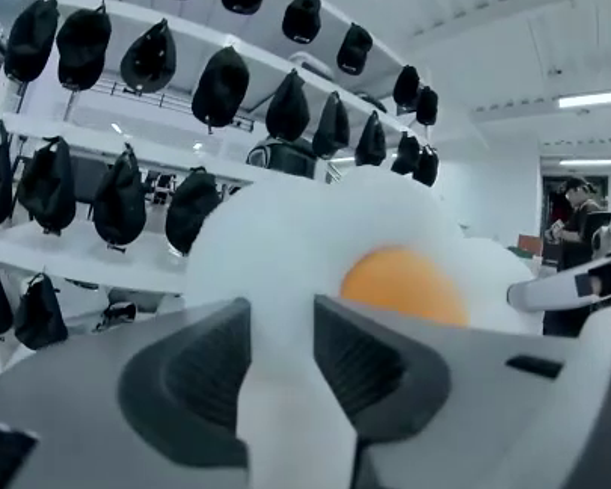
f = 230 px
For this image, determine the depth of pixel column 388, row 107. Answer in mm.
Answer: 1519 mm
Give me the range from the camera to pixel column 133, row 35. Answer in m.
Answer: 0.404 m
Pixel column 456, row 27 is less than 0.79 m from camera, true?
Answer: No
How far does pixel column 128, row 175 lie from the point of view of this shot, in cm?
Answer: 44.9 cm
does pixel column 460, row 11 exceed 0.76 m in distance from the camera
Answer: Yes
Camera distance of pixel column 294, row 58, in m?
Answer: 0.826 m
